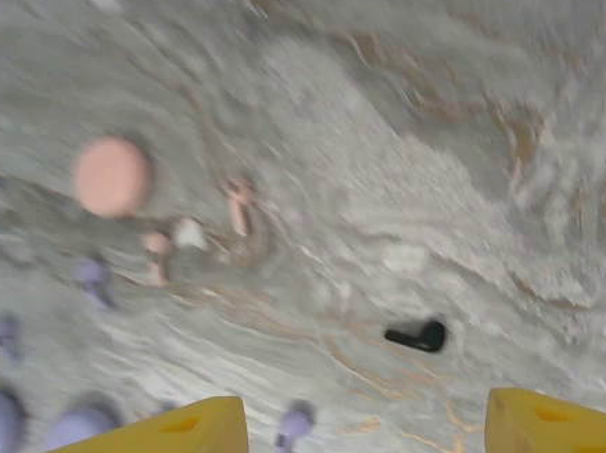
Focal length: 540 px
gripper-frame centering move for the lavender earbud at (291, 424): left: 4 cm / down: 15 cm
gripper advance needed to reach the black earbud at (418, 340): 15 cm
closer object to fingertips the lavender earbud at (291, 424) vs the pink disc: the lavender earbud
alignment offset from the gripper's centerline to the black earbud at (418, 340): right: 3 cm / down: 10 cm
